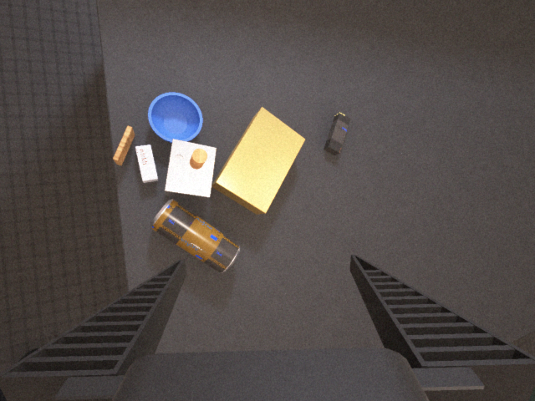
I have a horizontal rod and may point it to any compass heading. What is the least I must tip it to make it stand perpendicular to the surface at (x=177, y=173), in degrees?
90
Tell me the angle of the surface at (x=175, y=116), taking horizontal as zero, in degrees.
1
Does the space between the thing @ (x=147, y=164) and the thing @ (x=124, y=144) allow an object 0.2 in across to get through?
Yes
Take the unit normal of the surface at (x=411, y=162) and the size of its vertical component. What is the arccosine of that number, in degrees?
0
